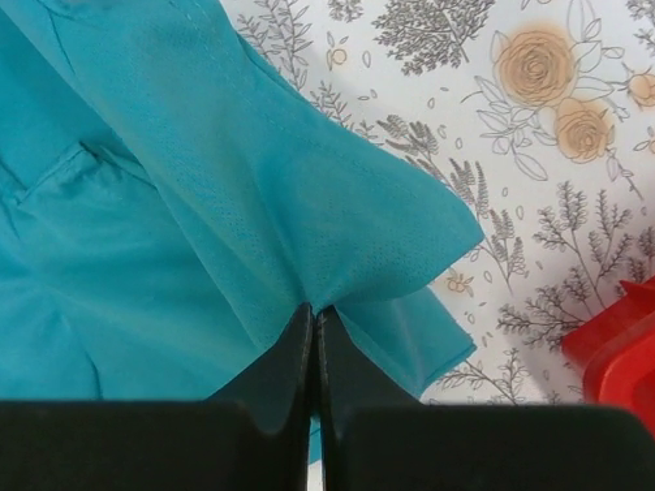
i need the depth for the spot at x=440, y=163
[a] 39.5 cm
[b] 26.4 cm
[b] 26.4 cm
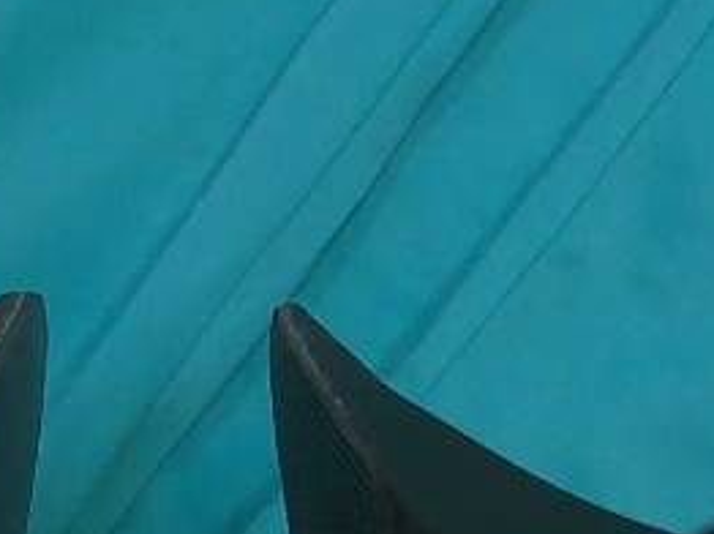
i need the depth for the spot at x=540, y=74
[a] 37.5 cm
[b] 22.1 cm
[b] 22.1 cm
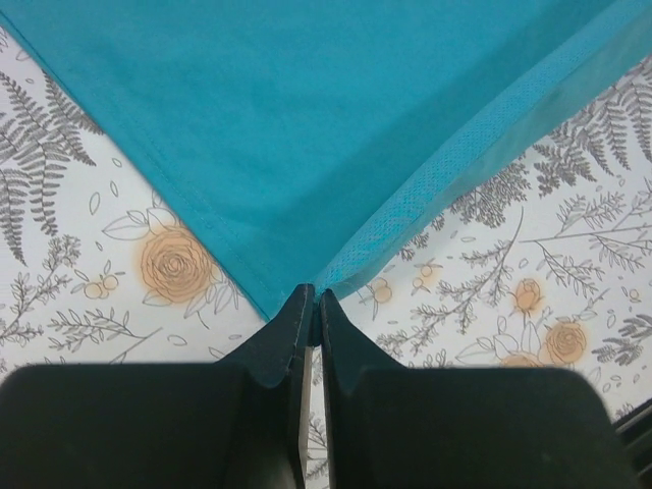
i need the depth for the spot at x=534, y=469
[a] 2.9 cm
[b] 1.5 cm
[a] 2.9 cm
